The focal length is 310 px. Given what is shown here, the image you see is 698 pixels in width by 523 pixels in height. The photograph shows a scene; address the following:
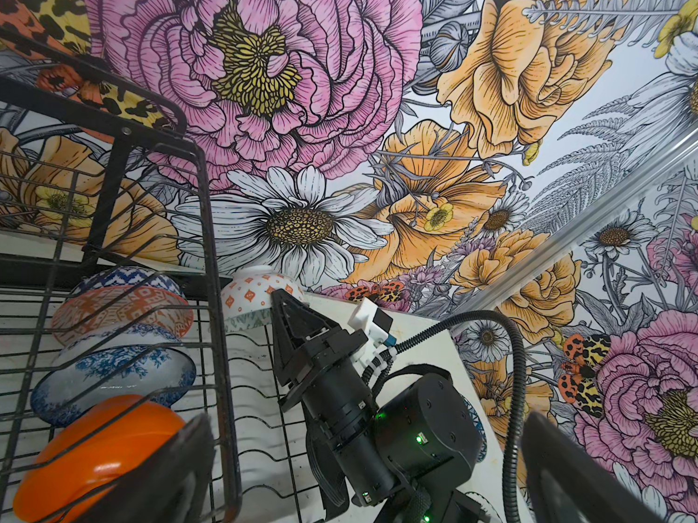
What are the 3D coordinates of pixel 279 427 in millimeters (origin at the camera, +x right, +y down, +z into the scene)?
(-86, 197, 410)

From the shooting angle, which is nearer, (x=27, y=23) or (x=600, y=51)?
(x=27, y=23)

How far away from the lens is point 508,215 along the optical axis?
625 millimetres

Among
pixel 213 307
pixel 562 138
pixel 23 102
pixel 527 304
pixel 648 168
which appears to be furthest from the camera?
pixel 527 304

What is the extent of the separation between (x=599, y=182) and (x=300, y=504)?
752mm

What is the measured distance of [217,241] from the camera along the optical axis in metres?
0.501

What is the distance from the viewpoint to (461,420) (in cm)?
24.0

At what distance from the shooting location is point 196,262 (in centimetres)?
52.2

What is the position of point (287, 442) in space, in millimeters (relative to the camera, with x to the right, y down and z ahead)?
(-75, 211, 403)

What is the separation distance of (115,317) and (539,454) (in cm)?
33.4

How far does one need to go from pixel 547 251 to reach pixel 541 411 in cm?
34.8

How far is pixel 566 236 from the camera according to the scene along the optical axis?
0.702m

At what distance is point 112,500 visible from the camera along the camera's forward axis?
67 mm

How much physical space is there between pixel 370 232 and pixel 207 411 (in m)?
0.346

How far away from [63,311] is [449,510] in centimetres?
37.3

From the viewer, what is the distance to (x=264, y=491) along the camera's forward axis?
362 mm

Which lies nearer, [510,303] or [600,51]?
[600,51]

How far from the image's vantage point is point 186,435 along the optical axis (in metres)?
0.086

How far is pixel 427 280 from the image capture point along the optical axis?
727 millimetres

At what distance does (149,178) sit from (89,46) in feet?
0.448

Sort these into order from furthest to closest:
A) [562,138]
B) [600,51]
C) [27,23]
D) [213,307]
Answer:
[562,138] → [600,51] → [27,23] → [213,307]

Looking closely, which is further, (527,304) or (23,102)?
(527,304)

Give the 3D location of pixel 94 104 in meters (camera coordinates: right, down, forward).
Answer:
(-0.257, -0.150, 0.337)
